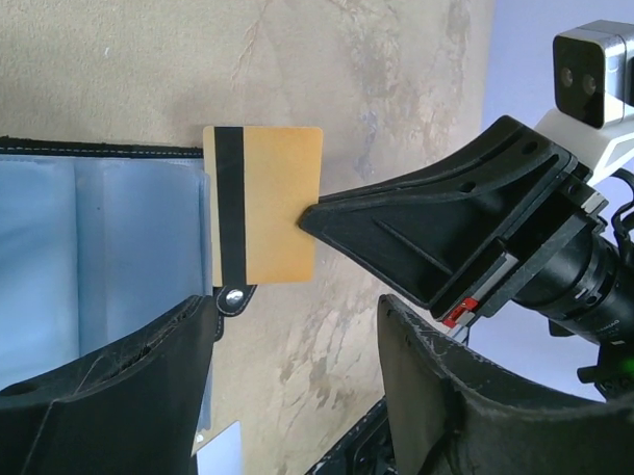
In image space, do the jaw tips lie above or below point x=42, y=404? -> Above
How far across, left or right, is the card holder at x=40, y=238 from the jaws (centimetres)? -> Left by 8.8 cm
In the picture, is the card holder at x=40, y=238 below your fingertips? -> No
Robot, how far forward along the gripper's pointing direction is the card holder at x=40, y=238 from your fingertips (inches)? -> 0.8 in
